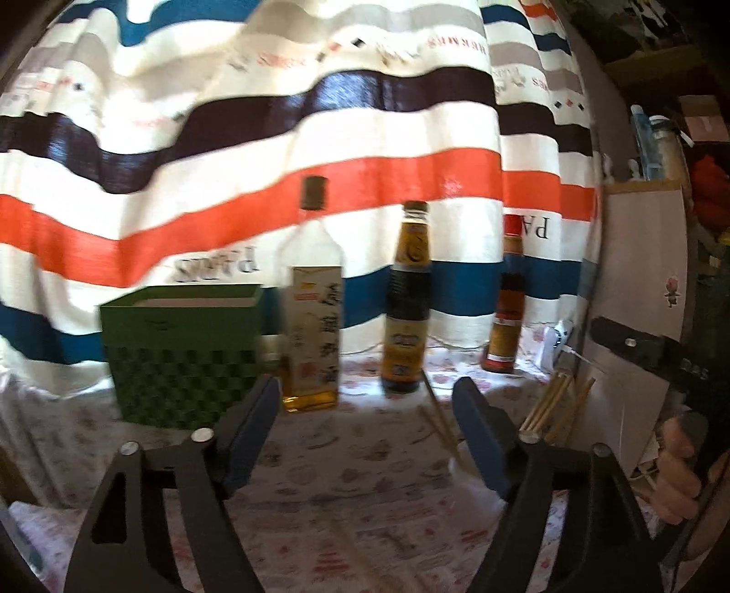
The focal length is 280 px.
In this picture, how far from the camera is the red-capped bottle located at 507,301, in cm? 40.1 cm
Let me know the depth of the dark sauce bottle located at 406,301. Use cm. 34.1 cm
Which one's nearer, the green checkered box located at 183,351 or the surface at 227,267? the green checkered box located at 183,351
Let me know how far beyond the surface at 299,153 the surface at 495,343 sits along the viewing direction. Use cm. 12.2 cm
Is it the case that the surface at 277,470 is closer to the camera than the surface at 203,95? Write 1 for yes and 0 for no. 0
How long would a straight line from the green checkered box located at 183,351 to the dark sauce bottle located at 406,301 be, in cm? 25.5 cm
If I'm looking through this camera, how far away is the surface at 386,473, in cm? 33.1 cm
